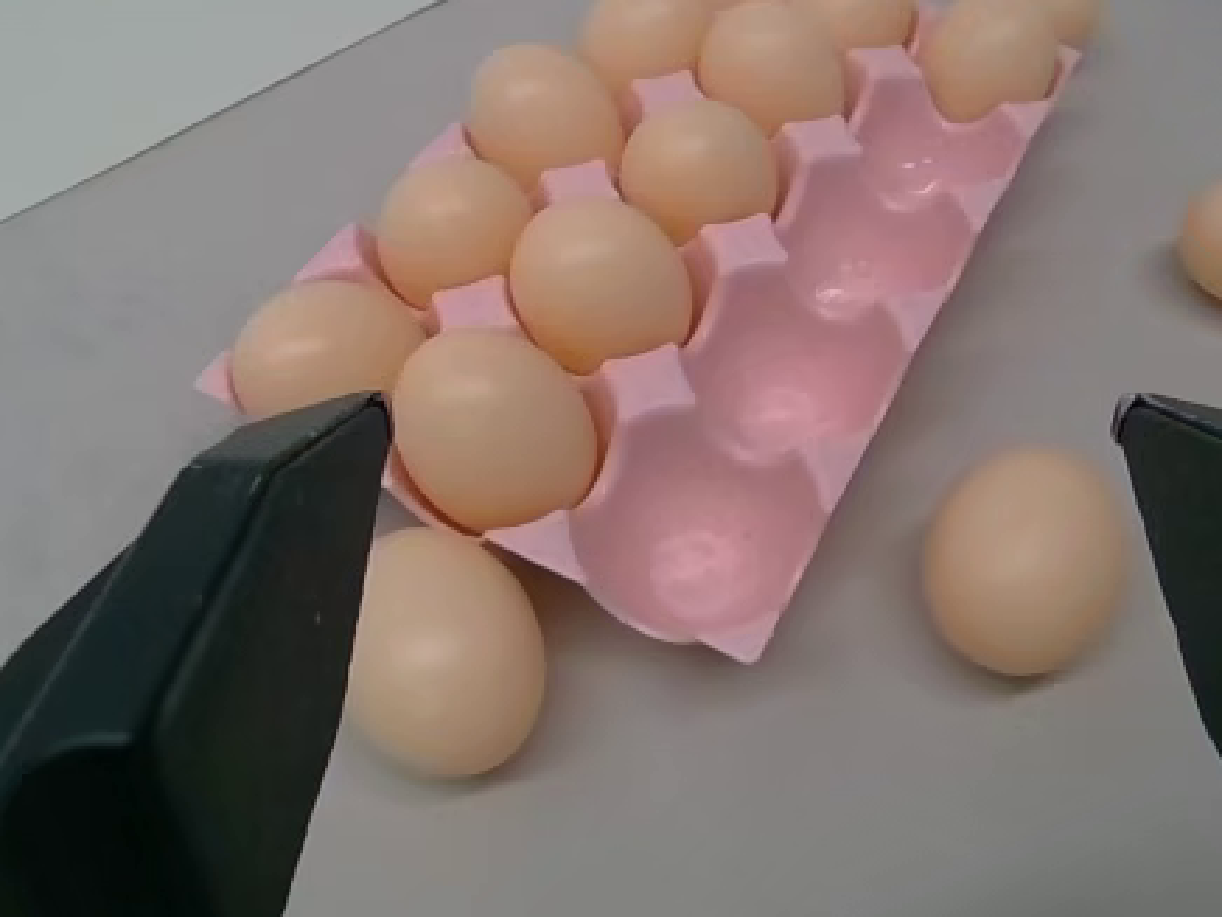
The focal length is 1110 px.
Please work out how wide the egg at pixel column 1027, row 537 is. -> 37 millimeters.
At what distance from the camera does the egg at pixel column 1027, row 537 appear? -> 201 millimeters.
